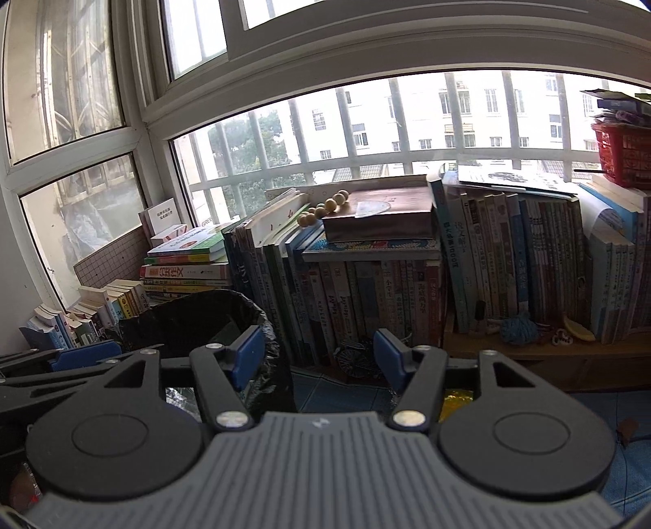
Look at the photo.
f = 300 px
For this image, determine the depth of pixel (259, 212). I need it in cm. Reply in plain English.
Looks like 52.0 cm.

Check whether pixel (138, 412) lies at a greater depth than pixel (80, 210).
No.

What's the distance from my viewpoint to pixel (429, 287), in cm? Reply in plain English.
Roughly 39.0 cm from the viewpoint.

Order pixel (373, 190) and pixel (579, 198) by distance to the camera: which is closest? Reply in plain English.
pixel (579, 198)

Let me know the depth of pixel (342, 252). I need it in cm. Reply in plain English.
44.2 cm, roughly.

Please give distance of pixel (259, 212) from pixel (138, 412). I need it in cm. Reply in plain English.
~48.7 cm

